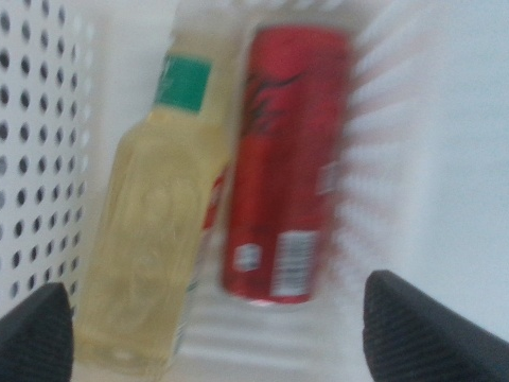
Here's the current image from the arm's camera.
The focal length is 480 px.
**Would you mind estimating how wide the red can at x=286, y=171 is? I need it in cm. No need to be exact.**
Something like 5 centimeters.

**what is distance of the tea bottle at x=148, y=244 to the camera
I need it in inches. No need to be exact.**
Approximately 9 inches.

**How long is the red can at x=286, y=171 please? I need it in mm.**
144 millimeters, roughly.

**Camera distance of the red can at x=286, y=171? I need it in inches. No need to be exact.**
It's roughly 10 inches from the lens.

